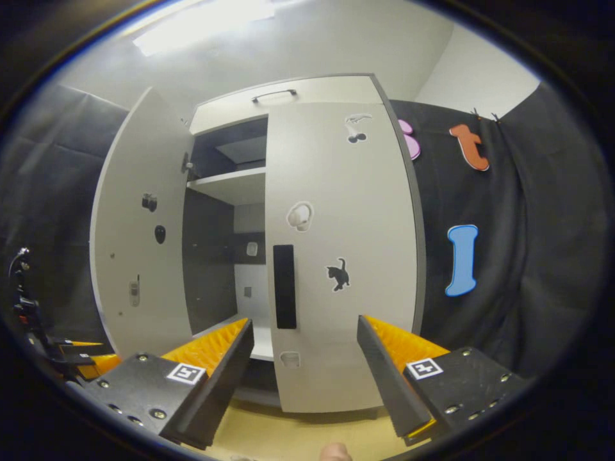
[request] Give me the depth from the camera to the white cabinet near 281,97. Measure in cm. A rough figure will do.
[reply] The white cabinet near 281,97 appears at a camera distance of 40 centimeters.
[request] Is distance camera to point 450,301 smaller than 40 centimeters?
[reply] no
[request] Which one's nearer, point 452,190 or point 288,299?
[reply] Between point 452,190 and point 288,299, the one that comes first in depth is point 288,299.
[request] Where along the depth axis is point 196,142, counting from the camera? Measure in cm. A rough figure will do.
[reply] The z-distance from the camera to point 196,142 is 44 centimeters.
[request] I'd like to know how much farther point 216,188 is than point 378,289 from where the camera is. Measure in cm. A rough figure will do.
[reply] Along the optical axis, point 216,188 is offset behind point 378,289 by 19 centimeters.
